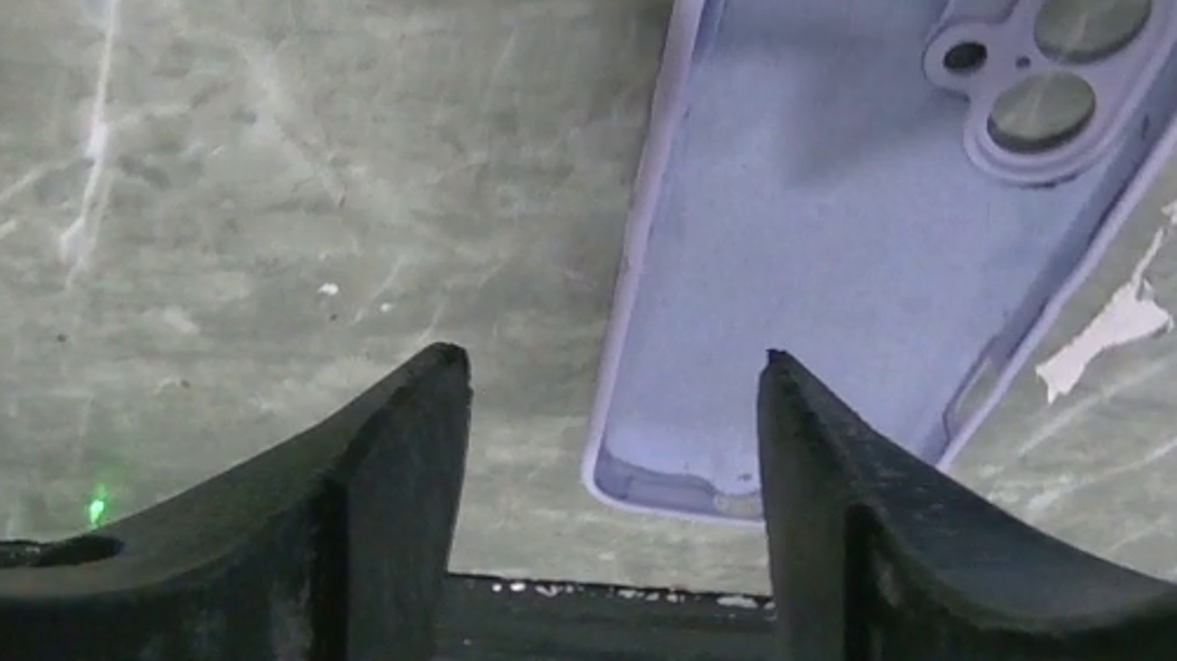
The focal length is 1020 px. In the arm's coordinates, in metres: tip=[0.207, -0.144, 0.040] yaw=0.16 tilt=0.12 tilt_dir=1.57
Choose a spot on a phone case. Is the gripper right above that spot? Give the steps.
Phone case: at (948, 52)
Going straight down, the gripper lands at: (614, 200)
Offset right in the picture ≈ 0.051 m
Offset up in the picture ≈ 0.033 m
Picture right, in the arm's axes = (cos(yaw), sin(yaw)) = (cos(0.16), sin(0.16)) = (0.987, 0.159)
Picture up, in the arm's axes = (-sin(yaw), cos(yaw)) = (-0.159, 0.987)
Move = offset right × picture right + offset up × picture up = 0.051 × (0.987, 0.159) + 0.033 × (-0.159, 0.987) = (0.045, 0.041) m
Goal = tip + move = (0.207, -0.144) + (0.045, 0.041) = (0.252, -0.103) m
Length of the move = √(0.045² + 0.041²) = 0.061 m
Lined up (within 0.02 m)? 0.061 ≥ 0.02, so no
